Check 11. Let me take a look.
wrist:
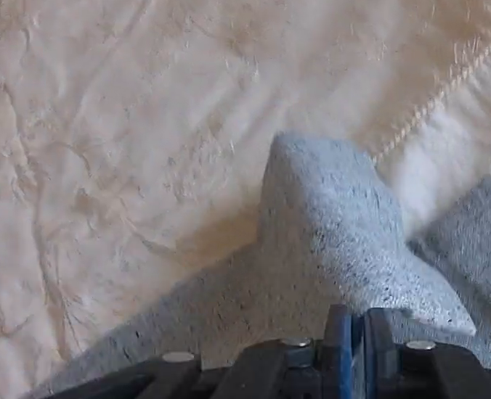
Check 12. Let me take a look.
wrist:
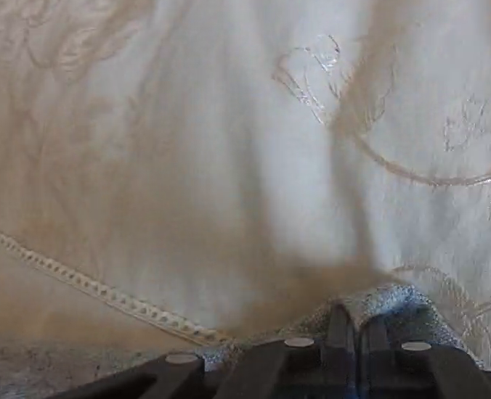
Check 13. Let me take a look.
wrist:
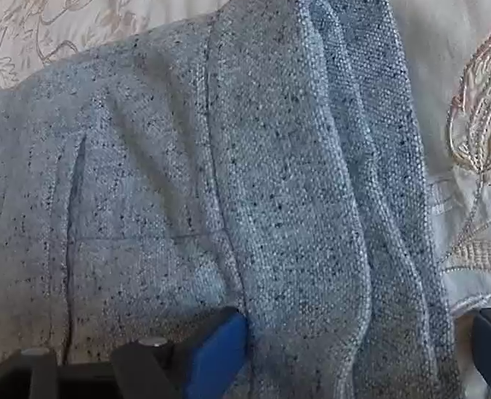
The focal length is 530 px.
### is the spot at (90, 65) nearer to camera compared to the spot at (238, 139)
Nope.

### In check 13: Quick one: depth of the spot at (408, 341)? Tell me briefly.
11.9 cm.

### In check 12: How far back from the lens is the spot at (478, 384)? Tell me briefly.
7.5 cm from the camera.

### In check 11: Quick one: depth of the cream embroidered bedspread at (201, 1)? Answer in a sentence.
The cream embroidered bedspread at (201, 1) sits about 44.2 cm away.

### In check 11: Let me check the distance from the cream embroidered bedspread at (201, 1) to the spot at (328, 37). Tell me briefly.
approx 13.5 cm

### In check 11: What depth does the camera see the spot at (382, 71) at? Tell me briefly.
33.2 cm, roughly.

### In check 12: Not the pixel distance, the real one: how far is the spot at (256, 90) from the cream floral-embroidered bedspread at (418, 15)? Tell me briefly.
About 6.4 cm, straight-line.

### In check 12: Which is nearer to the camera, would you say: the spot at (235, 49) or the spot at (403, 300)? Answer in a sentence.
The closer one is the spot at (403, 300).

